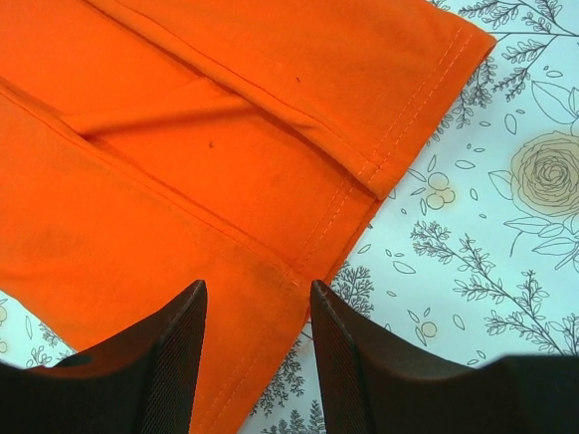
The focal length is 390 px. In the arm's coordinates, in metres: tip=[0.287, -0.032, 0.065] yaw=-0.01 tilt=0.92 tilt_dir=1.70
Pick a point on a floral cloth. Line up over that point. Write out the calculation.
Floral cloth: pixel (472, 279)
Where the gripper would land: (278, 280)
Error right in the image ≈ 0.093 m
Error up in the image ≈ 0.001 m
Image right, in the arm's axes = (cos(yaw), sin(yaw)) = (cos(-0.01), sin(-0.01)) = (1.000, -0.010)
Image up, in the arm's axes = (-sin(yaw), cos(yaw)) = (0.010, 1.000)
Move = error right × image right + error up × image up = 0.093 × (1.000, -0.010) + 0.001 × (0.010, 1.000) = (0.093, 0.000) m
Target = tip + move = (0.287, -0.032) + (0.093, 0.000) = (0.380, -0.032) m
Length of the move = √(0.093² + 0.000²) = 0.093 m
Lined up before moving (within 0.02 m)? 0.093 ≥ 0.02, so no
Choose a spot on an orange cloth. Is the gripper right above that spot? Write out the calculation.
Orange cloth: pixel (142, 145)
Where the gripper would land: (278, 280)
Error right in the image ≈ -0.076 m
Error up in the image ≈ 0.073 m
Image right, in the arm's axes = (cos(yaw), sin(yaw)) = (cos(-0.01), sin(-0.01)) = (1.000, -0.010)
Image up, in the arm's axes = (-sin(yaw), cos(yaw)) = (0.010, 1.000)
Move = error right × image right + error up × image up = -0.076 × (1.000, -0.010) + 0.073 × (0.010, 1.000) = (-0.075, 0.074) m
Target = tip + move = (0.287, -0.032) + (-0.075, 0.074) = (0.212, 0.042) m
Length of the move = √((-0.075)² + 0.074²) = 0.105 m
Lined up (within 0.02 m)? 0.105 ≥ 0.02, so no
